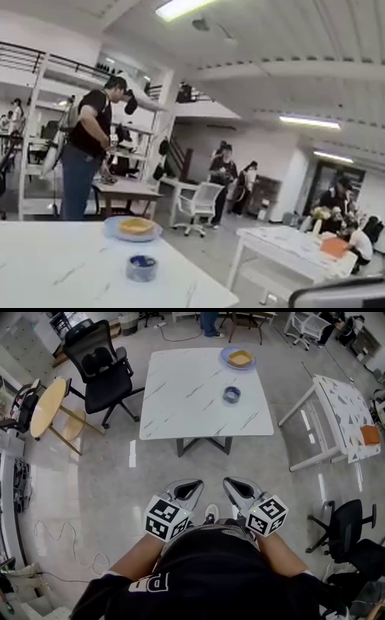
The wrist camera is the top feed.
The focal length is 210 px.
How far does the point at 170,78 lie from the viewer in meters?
3.986

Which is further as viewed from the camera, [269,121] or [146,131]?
[269,121]

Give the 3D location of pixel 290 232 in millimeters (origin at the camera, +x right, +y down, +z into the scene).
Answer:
(753, 568, 1441)

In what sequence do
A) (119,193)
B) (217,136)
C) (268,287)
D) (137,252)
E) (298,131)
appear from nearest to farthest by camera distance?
(137,252) → (268,287) → (119,193) → (298,131) → (217,136)

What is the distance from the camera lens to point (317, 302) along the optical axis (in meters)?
0.104

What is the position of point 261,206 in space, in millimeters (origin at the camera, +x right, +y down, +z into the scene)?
(1730, 1272, 5110)

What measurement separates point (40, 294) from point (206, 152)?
577.4 cm

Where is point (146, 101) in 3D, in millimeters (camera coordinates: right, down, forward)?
(-697, -806, 3430)

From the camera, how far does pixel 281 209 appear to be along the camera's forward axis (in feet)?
16.308

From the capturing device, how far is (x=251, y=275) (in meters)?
1.078

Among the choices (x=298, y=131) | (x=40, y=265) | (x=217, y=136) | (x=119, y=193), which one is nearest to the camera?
(x=40, y=265)

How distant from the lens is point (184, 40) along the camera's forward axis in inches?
136.12

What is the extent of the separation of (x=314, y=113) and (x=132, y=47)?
11.771 feet

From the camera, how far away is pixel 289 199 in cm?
505.6

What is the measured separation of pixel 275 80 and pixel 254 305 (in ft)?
11.330

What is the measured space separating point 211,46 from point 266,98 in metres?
1.707

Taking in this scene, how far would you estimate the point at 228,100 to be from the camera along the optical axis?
5002 millimetres

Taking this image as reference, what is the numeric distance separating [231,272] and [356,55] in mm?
2775

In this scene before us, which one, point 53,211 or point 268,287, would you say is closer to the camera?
point 268,287

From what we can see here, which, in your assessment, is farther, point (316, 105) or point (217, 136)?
point (217, 136)

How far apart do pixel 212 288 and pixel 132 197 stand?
1841 millimetres

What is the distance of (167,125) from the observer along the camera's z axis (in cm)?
378.1

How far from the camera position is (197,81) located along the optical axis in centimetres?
443.6
